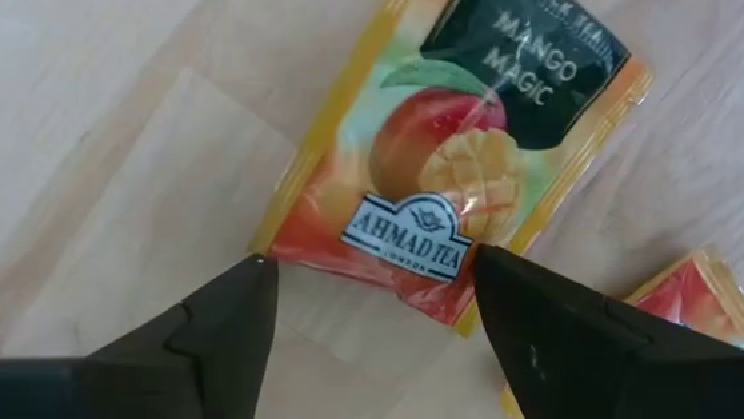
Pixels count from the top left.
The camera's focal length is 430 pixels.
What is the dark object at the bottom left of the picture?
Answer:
It is a black gripper finger.
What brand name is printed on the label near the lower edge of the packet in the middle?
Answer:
Ahmad Tea London
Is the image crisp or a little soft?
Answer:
The image is a little soft, with fine details slightly blurred.
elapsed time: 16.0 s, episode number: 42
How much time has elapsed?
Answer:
16.0 s
How far do you have to raise or lower the gripper, in its own frame, to point straight at the orange-yellow mango tea sachet @ (462, 139)? Tell me briefly.
Answer:
Just 3.5 centimetres up.
